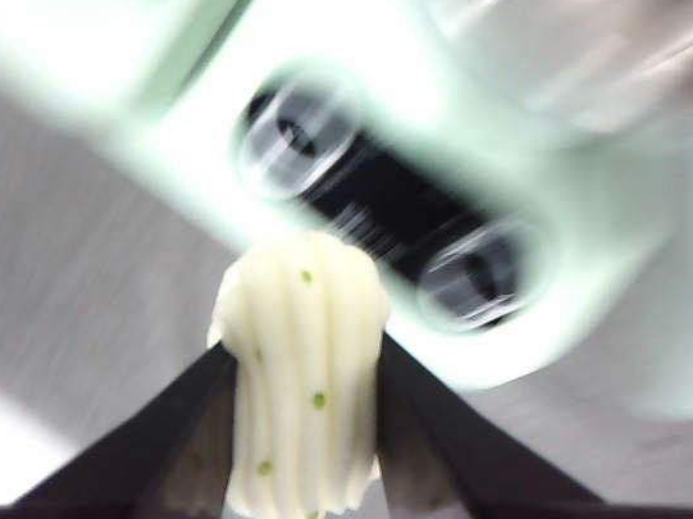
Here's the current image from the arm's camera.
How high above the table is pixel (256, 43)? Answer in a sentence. Its height is 5.8 cm.
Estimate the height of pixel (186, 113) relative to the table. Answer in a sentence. Its height is 5.6 cm.
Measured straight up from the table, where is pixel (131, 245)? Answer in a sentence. It's 0.0 cm up.
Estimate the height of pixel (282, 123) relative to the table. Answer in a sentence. It's 7.3 cm up.
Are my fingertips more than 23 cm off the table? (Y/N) N
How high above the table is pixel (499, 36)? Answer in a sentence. It's 6.7 cm up.
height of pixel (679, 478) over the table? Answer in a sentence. It's 0.0 cm up.
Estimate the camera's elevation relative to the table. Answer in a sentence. The camera is at 27.6 cm.
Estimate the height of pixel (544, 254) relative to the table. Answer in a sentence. Its height is 5.6 cm.
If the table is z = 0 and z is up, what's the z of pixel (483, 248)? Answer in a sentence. It's 7.3 cm up.
